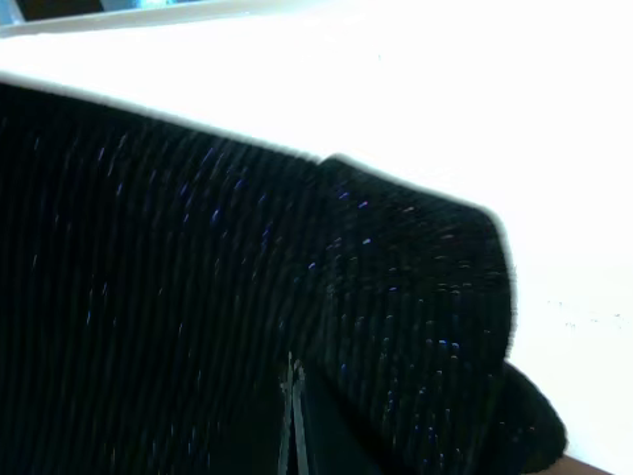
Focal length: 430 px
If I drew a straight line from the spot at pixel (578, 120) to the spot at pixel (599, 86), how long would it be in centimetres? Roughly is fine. 2
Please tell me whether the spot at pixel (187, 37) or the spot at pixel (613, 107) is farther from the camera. spot at pixel (187, 37)
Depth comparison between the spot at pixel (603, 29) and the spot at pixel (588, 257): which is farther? spot at pixel (588, 257)
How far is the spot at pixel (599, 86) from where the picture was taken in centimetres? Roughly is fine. 28
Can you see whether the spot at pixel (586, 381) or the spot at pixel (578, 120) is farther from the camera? spot at pixel (586, 381)
